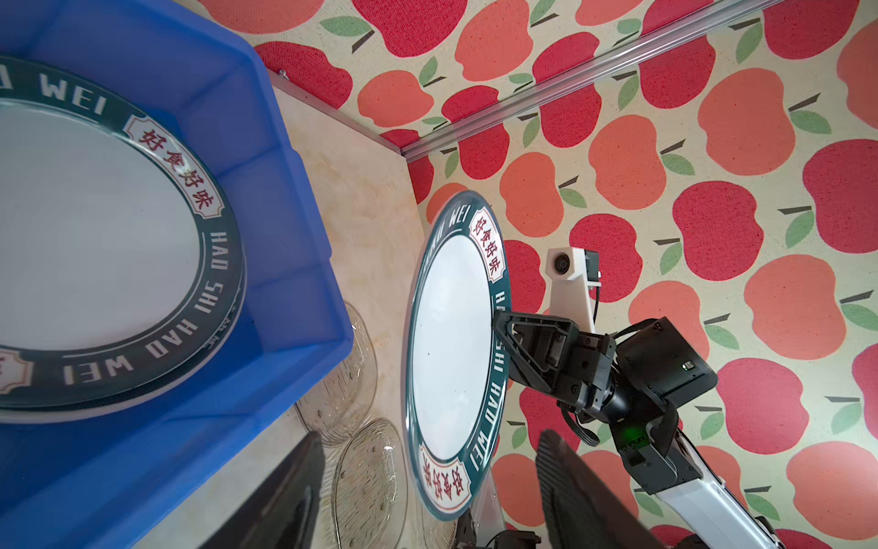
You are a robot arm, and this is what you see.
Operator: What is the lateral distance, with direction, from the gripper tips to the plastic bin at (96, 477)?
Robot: left by 16.9 centimeters
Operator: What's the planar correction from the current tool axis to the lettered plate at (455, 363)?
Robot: right by 1.8 centimeters and down by 6.6 centimeters
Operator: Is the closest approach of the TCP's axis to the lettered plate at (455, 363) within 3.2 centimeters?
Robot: no
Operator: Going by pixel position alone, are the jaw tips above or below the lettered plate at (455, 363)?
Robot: below
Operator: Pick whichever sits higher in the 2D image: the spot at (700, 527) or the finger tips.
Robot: the finger tips
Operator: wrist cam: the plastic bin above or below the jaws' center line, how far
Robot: down by 7.1 centimeters
